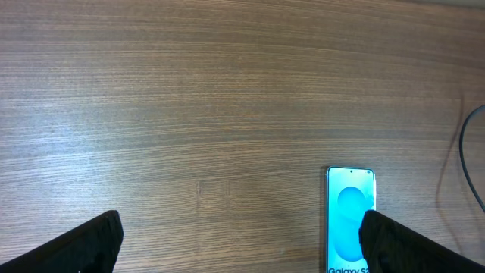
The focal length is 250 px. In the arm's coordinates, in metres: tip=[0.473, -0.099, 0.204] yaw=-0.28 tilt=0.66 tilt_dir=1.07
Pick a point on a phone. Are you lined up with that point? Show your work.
Phone: pixel (351, 181)
Spot straight below the gripper: (213, 195)
Offset right in the image ≈ 0.185 m
Offset up in the image ≈ 0.019 m
Image right, in the arm's axes = (cos(yaw), sin(yaw)) = (cos(-0.28), sin(-0.28)) = (0.961, -0.276)
Image up, in the arm's axes = (-sin(yaw), cos(yaw)) = (0.276, 0.961)
Move = offset right × image right + offset up × image up = 0.185 × (0.961, -0.276) + 0.019 × (0.276, 0.961) = (0.183, -0.033) m
New position = tip + move = (0.473, -0.099) + (0.183, -0.033) = (0.656, -0.132) m
Distance to move = √(0.183² + (-0.033)²) = 0.186 m
Lined up (within 0.02 m)? 0.186 ≥ 0.02, so no
